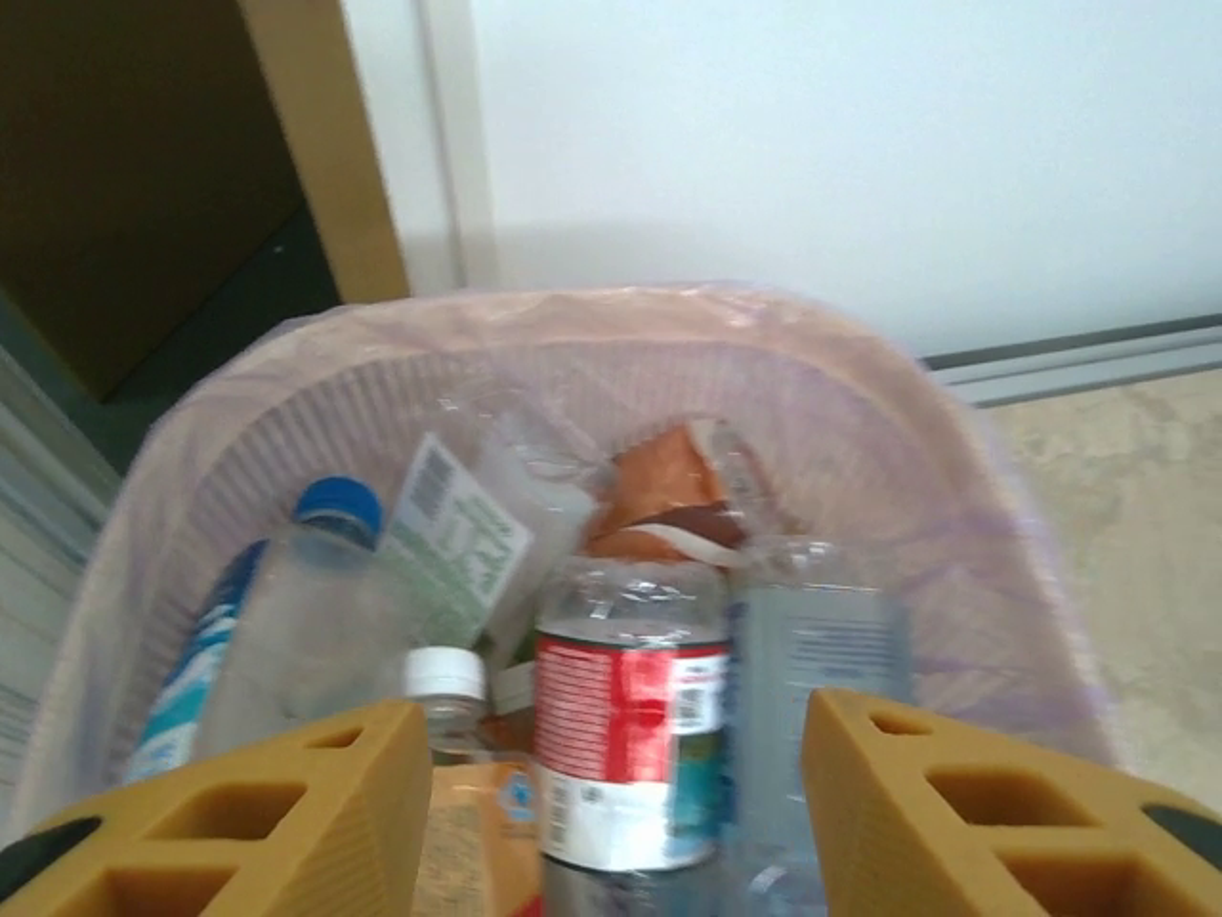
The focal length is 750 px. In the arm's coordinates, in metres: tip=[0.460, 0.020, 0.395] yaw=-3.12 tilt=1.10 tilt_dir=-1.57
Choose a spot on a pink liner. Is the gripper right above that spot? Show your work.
Pink liner: pixel (915, 478)
Spot straight below the gripper: (592, 880)
Error right in the image: about 0.101 m
Error up in the image: about 0.110 m
Image right, in the arm's axes = (cos(yaw), sin(yaw)) = (cos(-3.12), sin(-3.12)) = (-1.000, -0.022)
Image up, in the arm's axes = (-sin(yaw), cos(yaw)) = (0.022, -1.000)
Move = error right * image right + error up * image up = 0.101 * (-1.000, -0.022) + 0.110 * (0.022, -1.000) = (-0.099, -0.112) m
Goal = tip + move = (0.460, 0.020) + (-0.099, -0.112) = (0.361, -0.092) m
Distance to move = sqrt((-0.099)^2 + (-0.112)^2) = 0.149 m
Lined up (within 0.02 m)? 0.149 >= 0.02, so no
